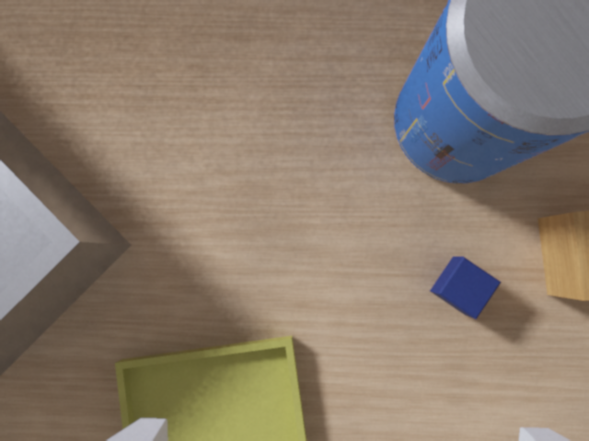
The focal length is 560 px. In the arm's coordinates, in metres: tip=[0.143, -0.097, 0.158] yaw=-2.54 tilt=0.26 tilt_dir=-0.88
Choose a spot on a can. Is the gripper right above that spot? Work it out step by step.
Can: at (495, 87)
Spot straight below the gripper: (325, 333)
Error right in the image ≈ 0.047 m
Error up in the image ≈ 0.091 m
Image right, in the arm's axes = (cos(yaw), sin(yaw)) = (cos(-2.54), sin(-2.54)) = (-0.824, -0.566)
Image up, in the arm's axes = (-sin(yaw), cos(yaw)) = (0.566, -0.824)
Move = error right · image right + error up · image up = 0.047 · (-0.824, -0.566) + 0.091 · (0.566, -0.824) = (0.013, -0.102) m
Target = tip + move = (0.143, -0.097) + (0.013, -0.102) = (0.156, -0.199) m
Length of the move = √(0.013² + (-0.102)²) = 0.103 m
Lined up (within 0.02 m)? 0.103 ≥ 0.02, so no
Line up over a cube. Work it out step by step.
Cube: at (465, 287)
Spot straight below the gripper: (325, 333)
Error right in the image ≈ 0.065 m
Error up in the image ≈ 0.027 m
Image right, in the arm's axes = (cos(yaw), sin(yaw)) = (cos(-2.54), sin(-2.54)) = (-0.824, -0.566)
Image up, in the arm's axes = (-sin(yaw), cos(yaw)) = (0.566, -0.824)
Move = error right · image right + error up · image up = 0.065 · (-0.824, -0.566) + 0.027 · (0.566, -0.824) = (-0.038, -0.059) m
Target = tip + move = (0.143, -0.097) + (-0.038, -0.059) = (0.105, -0.156) m
Length of the move = √((-0.038)² + (-0.059)²) = 0.070 m
Already lined up (within 0.02 m)? 0.070 ≥ 0.02, so no
